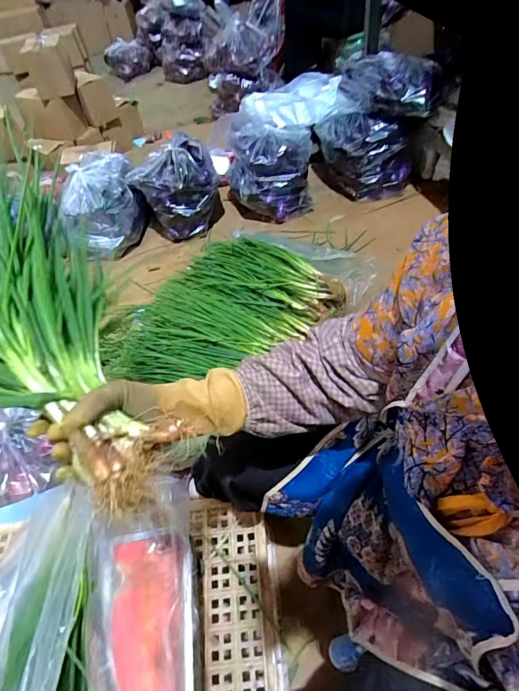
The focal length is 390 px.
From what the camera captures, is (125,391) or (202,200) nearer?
(125,391)

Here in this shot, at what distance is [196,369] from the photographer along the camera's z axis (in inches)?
34.67

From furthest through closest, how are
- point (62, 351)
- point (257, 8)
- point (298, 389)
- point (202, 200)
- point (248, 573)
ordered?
point (257, 8) > point (202, 200) > point (248, 573) > point (298, 389) > point (62, 351)

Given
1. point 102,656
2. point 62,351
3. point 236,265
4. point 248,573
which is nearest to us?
point 62,351

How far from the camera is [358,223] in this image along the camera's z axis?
1449 millimetres

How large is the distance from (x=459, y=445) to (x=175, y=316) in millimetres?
802

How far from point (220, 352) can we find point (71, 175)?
109.4 centimetres

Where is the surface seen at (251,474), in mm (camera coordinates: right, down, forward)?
(-11, 175, 521)

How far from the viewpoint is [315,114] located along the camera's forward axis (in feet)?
5.01

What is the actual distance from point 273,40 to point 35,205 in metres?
2.10

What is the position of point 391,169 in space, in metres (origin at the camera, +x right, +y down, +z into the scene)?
(0.494, -0.659, 1.444)

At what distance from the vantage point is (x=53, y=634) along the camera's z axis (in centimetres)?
42.0

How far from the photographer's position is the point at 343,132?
1.40m

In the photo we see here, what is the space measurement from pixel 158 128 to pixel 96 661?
233.6 centimetres

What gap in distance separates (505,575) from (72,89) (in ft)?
7.22

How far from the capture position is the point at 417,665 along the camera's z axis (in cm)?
38.0

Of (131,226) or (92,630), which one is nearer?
(92,630)

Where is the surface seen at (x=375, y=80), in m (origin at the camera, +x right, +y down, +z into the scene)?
(0.390, -0.894, 1.299)

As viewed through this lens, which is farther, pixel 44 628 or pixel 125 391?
pixel 44 628

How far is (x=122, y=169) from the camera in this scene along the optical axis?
4.856 feet

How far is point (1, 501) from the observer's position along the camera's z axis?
84.7 cm

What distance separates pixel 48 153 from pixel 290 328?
1.61 metres

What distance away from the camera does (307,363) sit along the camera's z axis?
397mm
